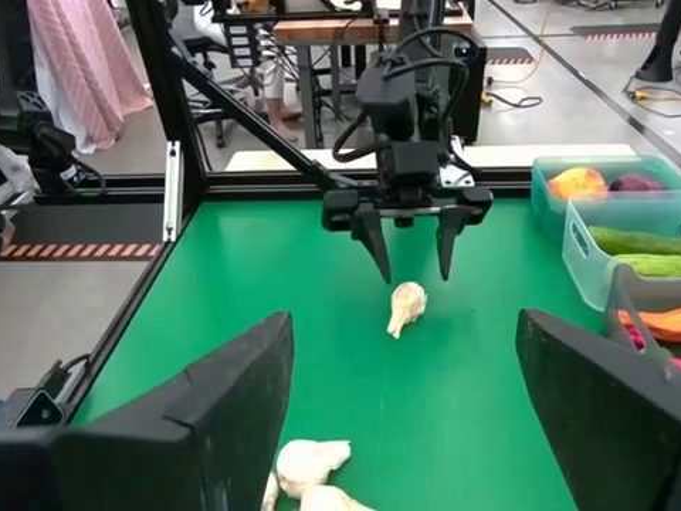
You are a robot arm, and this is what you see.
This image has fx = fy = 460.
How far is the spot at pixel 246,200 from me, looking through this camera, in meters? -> about 0.780 m
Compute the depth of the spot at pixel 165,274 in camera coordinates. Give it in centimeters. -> about 63.6 cm
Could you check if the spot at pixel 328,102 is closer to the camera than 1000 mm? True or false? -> false
